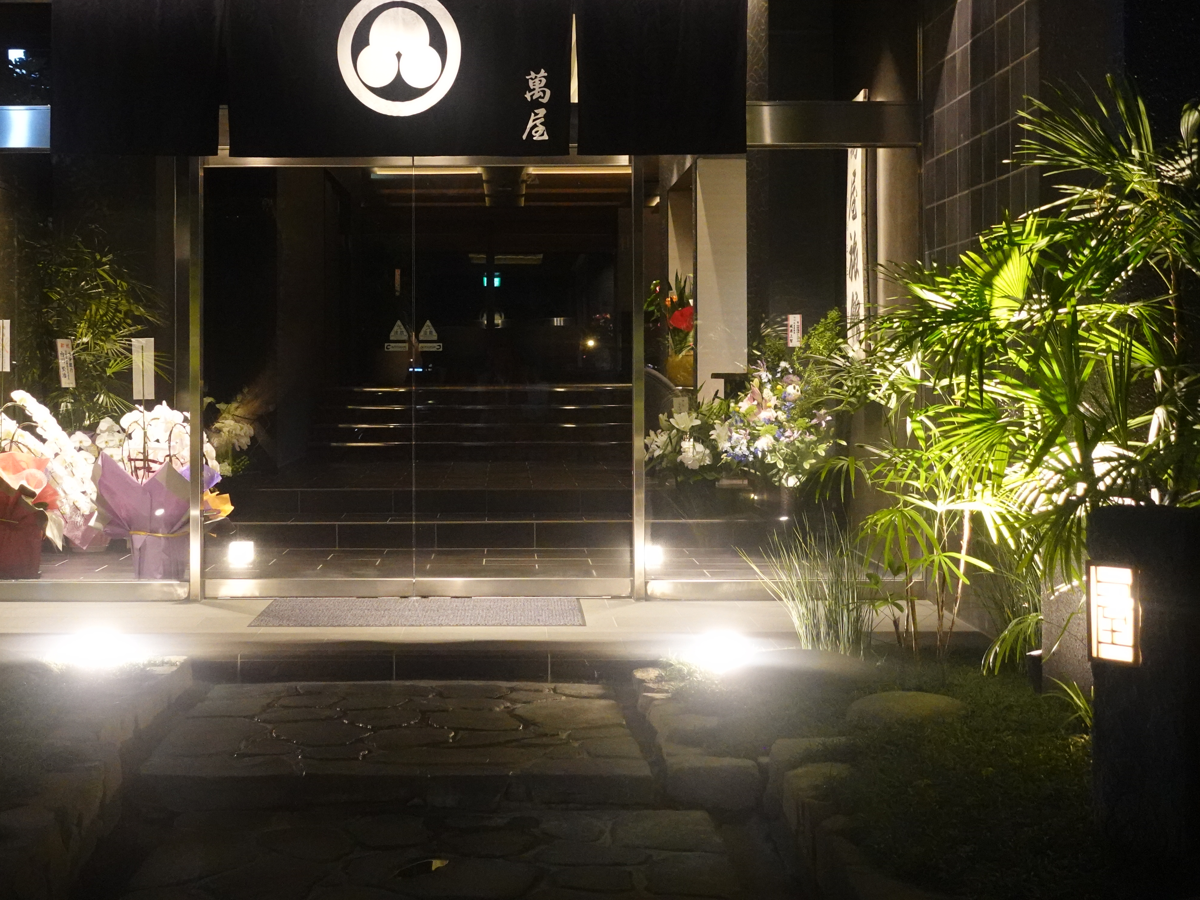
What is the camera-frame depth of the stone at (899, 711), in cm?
580.0
